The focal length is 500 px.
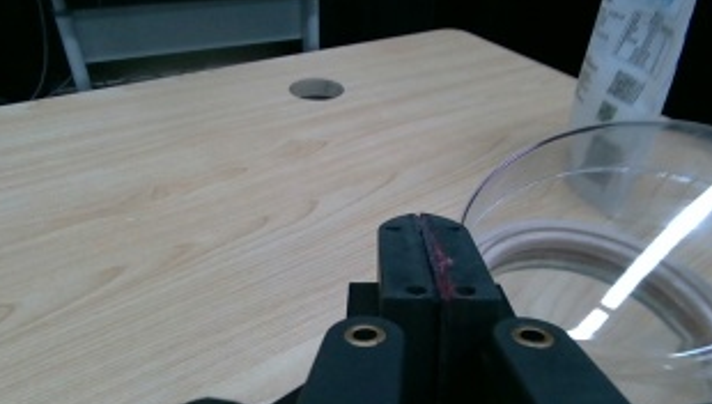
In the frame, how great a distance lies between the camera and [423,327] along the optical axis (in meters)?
0.079

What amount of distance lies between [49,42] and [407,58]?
137.8 centimetres

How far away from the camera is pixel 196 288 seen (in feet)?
0.829

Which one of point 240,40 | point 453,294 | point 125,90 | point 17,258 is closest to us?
point 453,294

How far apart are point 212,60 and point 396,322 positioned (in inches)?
68.46

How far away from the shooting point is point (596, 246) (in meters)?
0.148

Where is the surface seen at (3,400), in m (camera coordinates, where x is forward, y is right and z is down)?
(0.198, -0.142, 0.080)

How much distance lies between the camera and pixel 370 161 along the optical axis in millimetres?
360

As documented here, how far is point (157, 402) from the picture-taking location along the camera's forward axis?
20.0 cm

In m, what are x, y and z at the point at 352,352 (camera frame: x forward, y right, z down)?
(0.067, 0.000, 0.021)

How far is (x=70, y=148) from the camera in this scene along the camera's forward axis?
35.5 cm

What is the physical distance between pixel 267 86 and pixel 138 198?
0.609ft

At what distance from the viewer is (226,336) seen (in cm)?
22.8

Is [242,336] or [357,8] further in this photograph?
[357,8]

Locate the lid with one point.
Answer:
[662,219]

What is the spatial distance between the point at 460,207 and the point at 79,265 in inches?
8.74

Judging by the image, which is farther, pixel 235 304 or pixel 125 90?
pixel 125 90

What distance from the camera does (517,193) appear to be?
0.177m
